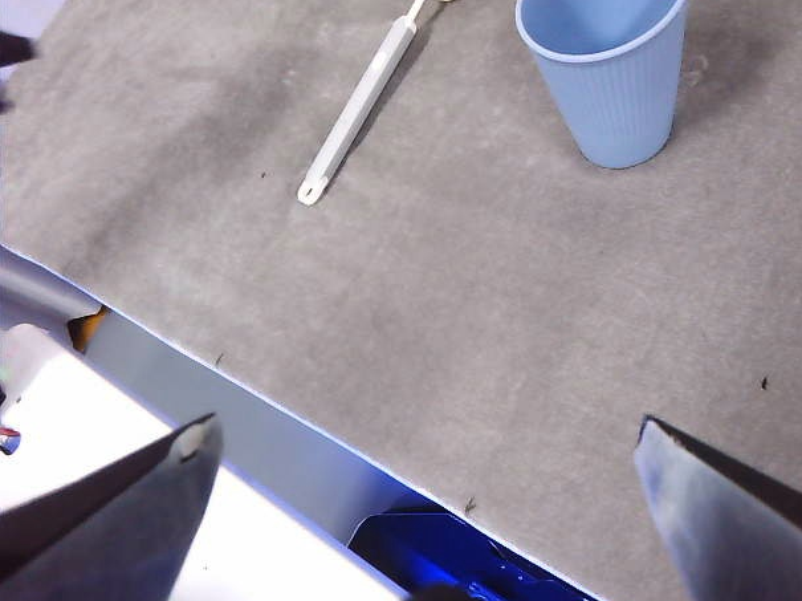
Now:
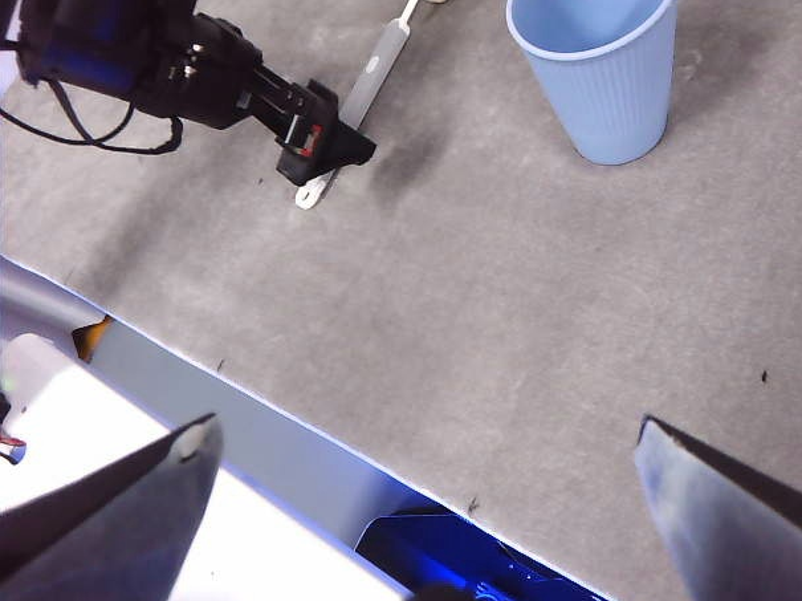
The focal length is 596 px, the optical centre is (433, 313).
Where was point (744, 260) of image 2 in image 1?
[746, 267]
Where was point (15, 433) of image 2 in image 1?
[9, 423]
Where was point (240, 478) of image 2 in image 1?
[236, 473]
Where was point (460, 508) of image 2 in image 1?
[458, 509]
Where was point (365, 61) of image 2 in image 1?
[370, 58]
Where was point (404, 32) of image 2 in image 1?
[411, 30]
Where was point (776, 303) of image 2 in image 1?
[777, 310]
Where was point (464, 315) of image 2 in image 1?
[465, 315]
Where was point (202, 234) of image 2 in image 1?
[203, 227]
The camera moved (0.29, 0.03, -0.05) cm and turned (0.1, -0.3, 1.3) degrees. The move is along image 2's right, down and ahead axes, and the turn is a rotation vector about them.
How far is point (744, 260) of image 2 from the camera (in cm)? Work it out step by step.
Match in image 1: (746, 267)
Lens distortion: small
With the camera's turn undone = (746, 267) rotated by (-0.1, 0.3, -1.3) degrees = (749, 261)
Shift in x = 749 - 744 = 5 px, too small to triangulate
Depth by eye ~ 31.6 cm
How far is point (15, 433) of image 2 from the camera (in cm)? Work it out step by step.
Match in image 1: (9, 423)
Lens distortion: small
With the camera's turn undone = (9, 423) rotated by (-0.1, 0.3, -1.3) degrees = (16, 433)
Shift in x = 16 - 15 = 1 px, too small to triangulate
Depth by eye ~ 50.0 cm
